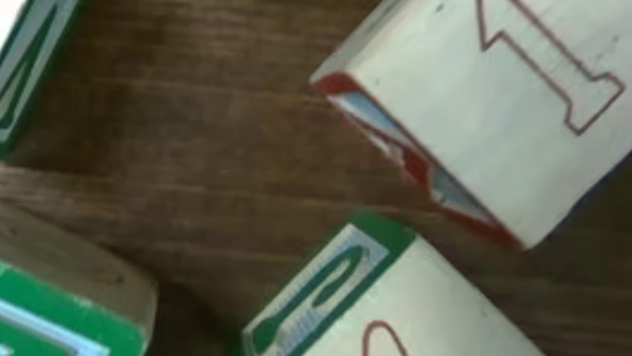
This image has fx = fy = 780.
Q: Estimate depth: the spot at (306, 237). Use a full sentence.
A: The z-distance from the camera to the spot at (306, 237) is 11.9 cm.
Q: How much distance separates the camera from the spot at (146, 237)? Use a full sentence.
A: The distance between the camera and the spot at (146, 237) comes out to 11.5 cm.
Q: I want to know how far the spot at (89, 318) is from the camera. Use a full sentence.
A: The picture puts the spot at (89, 318) at a depth of 8.6 cm.
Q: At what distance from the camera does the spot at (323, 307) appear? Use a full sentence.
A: The camera is separated from the spot at (323, 307) by 9.7 cm.
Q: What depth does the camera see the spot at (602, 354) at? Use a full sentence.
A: The estimated depth of the spot at (602, 354) from the camera is 12.8 cm.
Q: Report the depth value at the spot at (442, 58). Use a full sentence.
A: The spot at (442, 58) has a depth from the camera of 8.9 cm.
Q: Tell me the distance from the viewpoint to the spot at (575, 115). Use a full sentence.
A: The depth of the spot at (575, 115) is 9.2 cm.
